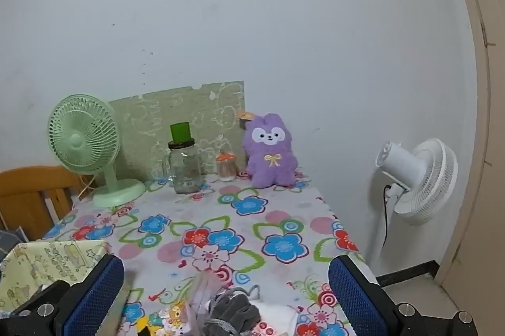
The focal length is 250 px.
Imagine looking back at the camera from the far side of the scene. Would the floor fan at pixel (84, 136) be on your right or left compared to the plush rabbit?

Right

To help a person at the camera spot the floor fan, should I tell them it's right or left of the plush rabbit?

Left

